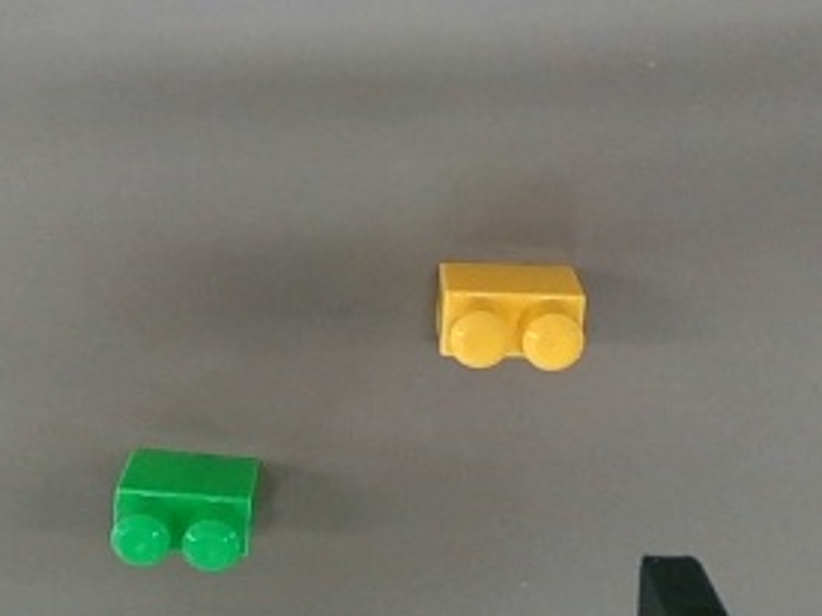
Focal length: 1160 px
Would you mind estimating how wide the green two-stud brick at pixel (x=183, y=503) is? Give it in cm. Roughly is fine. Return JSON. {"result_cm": 6}
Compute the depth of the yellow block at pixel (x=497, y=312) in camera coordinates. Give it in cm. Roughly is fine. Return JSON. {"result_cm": 51}
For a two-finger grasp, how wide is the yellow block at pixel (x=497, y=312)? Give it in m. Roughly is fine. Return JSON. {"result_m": 0.04}
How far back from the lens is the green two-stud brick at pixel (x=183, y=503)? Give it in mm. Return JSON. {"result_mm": 532}
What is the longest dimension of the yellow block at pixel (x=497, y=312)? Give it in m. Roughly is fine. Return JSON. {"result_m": 0.06}
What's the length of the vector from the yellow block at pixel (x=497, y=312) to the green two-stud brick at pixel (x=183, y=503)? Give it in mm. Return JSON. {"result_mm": 171}
